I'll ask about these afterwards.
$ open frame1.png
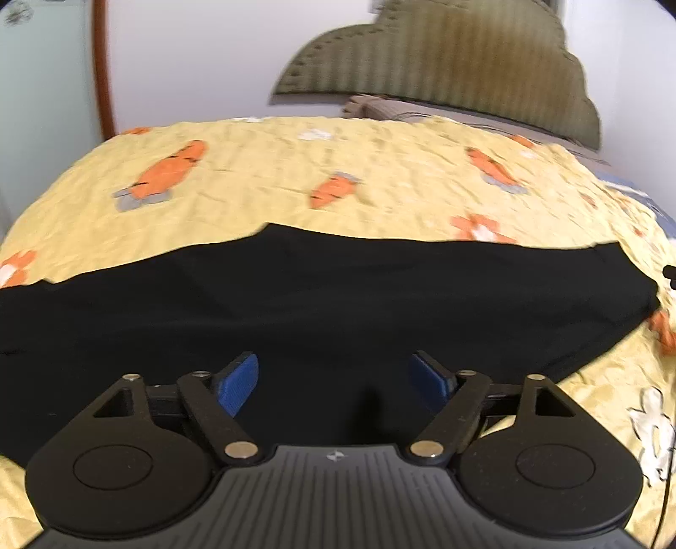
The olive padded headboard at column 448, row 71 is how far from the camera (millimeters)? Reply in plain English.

Its depth is about 1108 millimeters.

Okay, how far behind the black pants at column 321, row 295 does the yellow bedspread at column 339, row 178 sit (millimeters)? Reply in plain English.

Around 181 millimeters, I think.

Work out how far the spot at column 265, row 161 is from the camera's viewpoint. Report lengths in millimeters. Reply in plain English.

About 444 millimeters from the camera.

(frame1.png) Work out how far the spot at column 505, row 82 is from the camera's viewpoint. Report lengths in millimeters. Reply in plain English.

That's 1151 millimeters.

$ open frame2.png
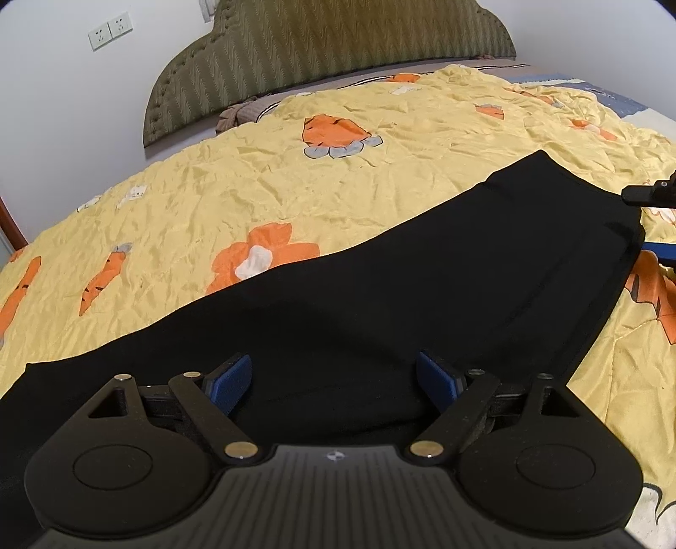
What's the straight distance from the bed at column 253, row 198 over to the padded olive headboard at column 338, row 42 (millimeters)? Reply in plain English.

Around 1149 millimeters.

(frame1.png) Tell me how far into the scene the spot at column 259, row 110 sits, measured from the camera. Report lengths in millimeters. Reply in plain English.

Somewhere near 1151 millimeters.

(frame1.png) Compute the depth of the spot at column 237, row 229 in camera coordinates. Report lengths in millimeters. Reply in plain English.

I'd say 309 millimeters.

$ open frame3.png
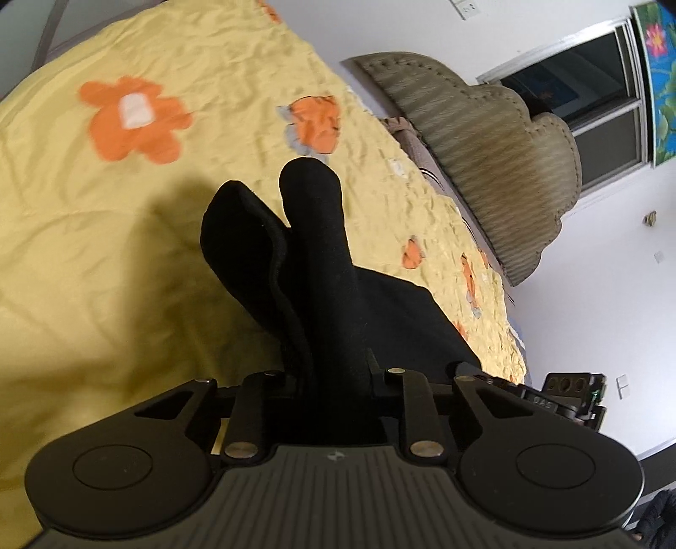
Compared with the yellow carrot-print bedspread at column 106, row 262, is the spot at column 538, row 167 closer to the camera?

Nope.

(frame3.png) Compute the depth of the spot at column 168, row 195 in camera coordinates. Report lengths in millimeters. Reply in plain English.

That's 172 millimeters.

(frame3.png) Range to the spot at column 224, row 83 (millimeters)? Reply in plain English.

That's 252 millimeters.

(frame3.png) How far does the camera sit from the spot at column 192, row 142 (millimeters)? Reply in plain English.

It's 199 millimeters away.

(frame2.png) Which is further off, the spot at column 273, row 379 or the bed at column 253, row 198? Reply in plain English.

That's the bed at column 253, row 198.

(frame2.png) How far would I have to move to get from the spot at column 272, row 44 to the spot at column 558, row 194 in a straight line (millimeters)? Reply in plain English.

Straight line: 1179 millimeters.

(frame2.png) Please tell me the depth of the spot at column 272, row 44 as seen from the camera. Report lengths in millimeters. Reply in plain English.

Maybe 935 millimeters.

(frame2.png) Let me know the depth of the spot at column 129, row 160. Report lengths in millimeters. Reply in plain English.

Its depth is about 974 millimeters.

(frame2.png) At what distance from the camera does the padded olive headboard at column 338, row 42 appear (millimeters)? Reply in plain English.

Close to 1023 millimeters.

